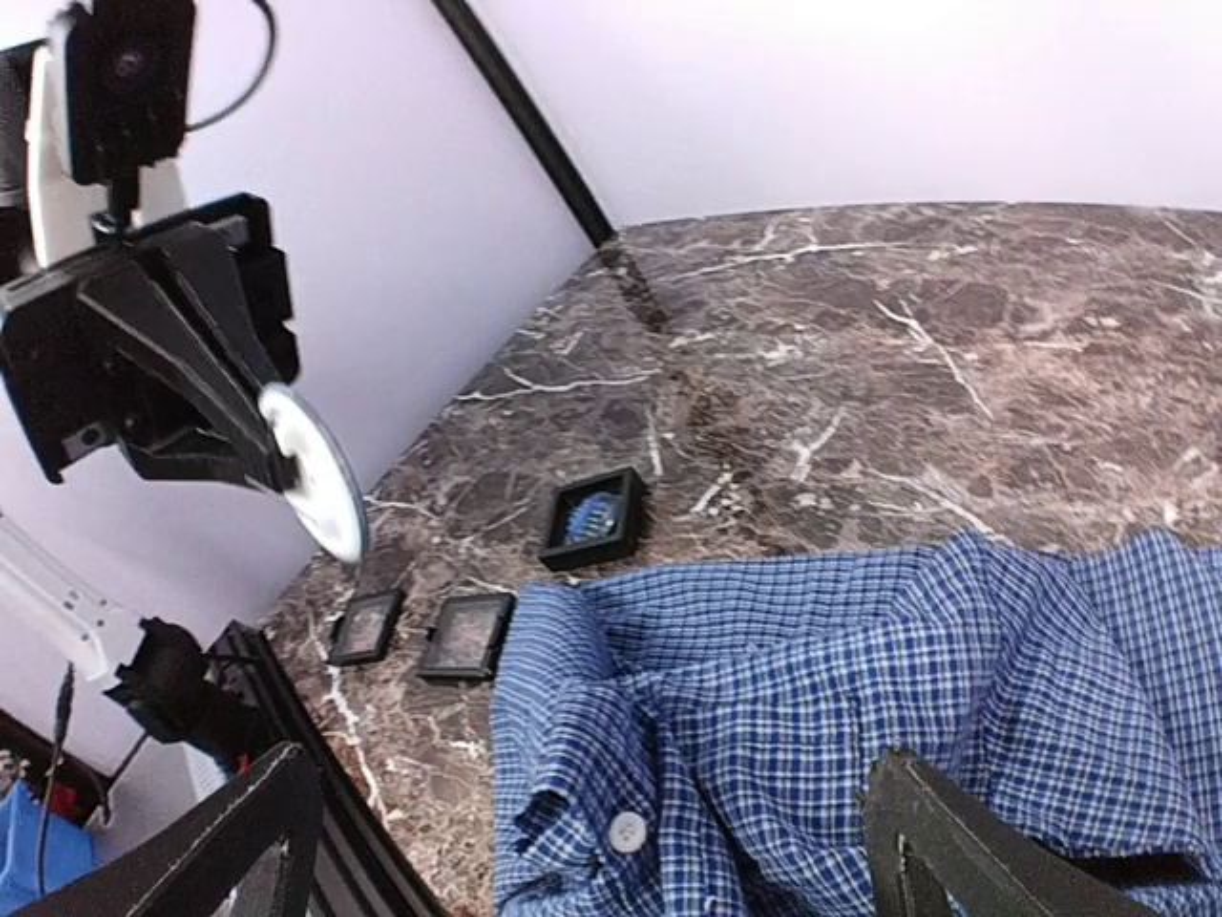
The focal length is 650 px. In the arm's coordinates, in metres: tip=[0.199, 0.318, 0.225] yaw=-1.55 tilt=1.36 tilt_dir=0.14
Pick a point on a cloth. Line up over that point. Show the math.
Cloth: at (718, 702)
Spot straight below the gripper: (785, 903)
Offset right in the picture ≈ -0.013 m
Offset up in the picture ≈ 0.076 m
Picture right, in the arm's axes = (cos(yaw), sin(yaw)) = (cos(-1.55), sin(-1.55)) = (0.021, -1.000)
Picture up, in the arm's axes = (-sin(yaw), cos(yaw)) = (1.000, 0.021)
Move = offset right · picture right + offset up · picture up = -0.013 · (0.021, -1.000) + 0.076 · (1.000, 0.021) = (0.076, 0.015) m
Target = tip + move = (0.199, 0.318) + (0.076, 0.015) = (0.275, 0.333) m
Distance to move = √(0.076² + 0.015²) = 0.077 m
Lined up to begin with (within 0.02 m)? 0.077 ≥ 0.02, so no
